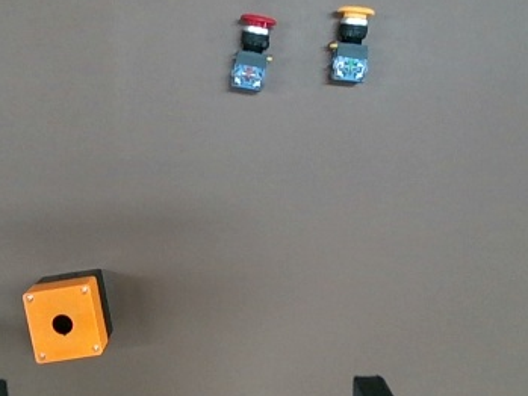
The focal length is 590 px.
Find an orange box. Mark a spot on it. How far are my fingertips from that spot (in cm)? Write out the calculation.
Where the fingertips would meet: at (181, 389), depth ≈ 16.4 cm
Orange box: at (67, 306), depth ≈ 60.6 cm
Forward = object depth − fingertip depth = 60.6 − 16.4 = 44.2 cm
Right of the fingertips ≈ -14.7 cm
Down from the fingertips ≈ 7.5 cm
Distance = √(forward² + right² + down²) = √(44.2² + (-14.7)² + 7.5²) = 47.2 cm
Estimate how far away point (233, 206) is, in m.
0.656
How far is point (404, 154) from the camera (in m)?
0.647
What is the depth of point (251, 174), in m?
0.651
